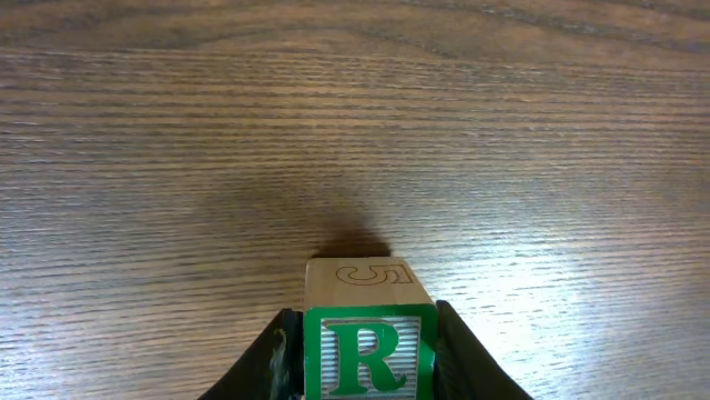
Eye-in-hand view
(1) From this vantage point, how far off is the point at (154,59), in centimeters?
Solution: 9.0 centimeters
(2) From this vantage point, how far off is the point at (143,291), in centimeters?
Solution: 10.1 centimeters
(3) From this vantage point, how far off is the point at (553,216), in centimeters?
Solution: 12.4 centimeters
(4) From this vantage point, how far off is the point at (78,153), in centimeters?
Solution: 9.1 centimeters
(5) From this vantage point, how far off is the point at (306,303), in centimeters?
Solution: 8.0 centimeters
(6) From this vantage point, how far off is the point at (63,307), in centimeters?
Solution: 9.8 centimeters
